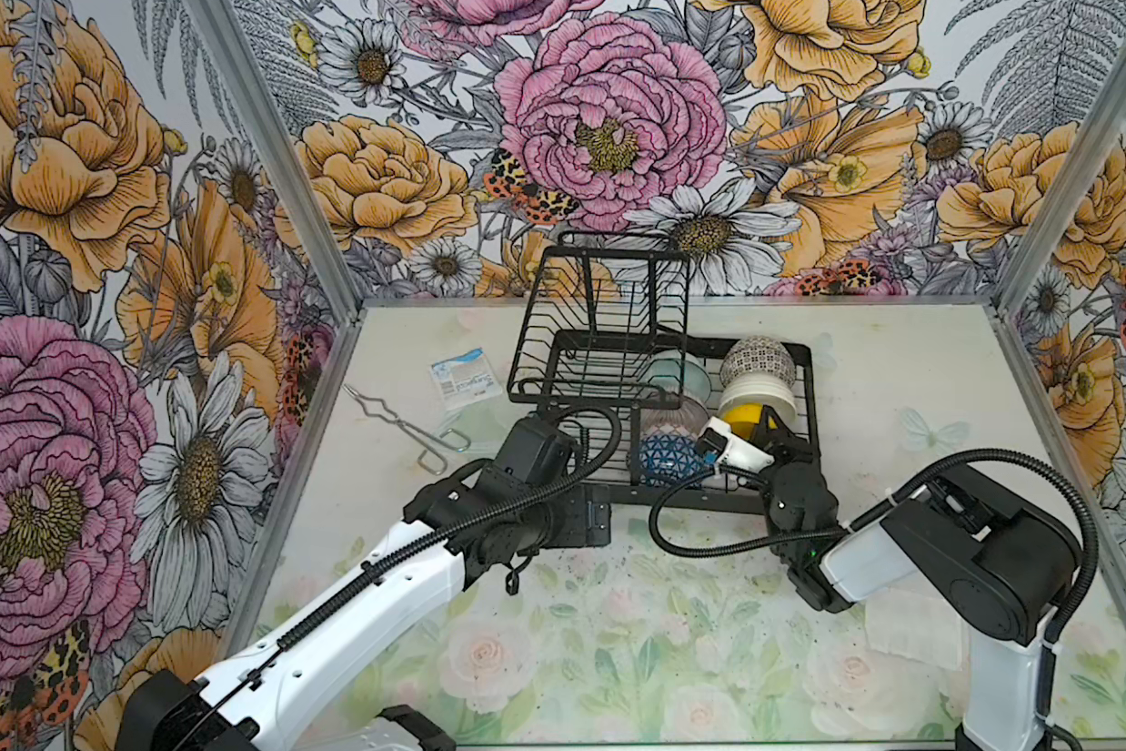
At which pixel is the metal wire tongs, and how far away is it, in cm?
(451, 437), 105.8 cm
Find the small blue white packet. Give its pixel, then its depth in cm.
(463, 379), 112.0 cm
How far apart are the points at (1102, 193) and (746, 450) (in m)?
0.688
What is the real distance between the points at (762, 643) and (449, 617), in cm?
39.7
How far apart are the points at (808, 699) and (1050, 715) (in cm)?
28.9
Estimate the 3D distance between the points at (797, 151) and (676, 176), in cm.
18.8
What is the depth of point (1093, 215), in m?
1.048
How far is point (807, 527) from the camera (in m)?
0.747
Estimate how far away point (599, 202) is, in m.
1.119
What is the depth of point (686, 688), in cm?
82.5
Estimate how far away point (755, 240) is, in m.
1.184
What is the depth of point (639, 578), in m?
0.915
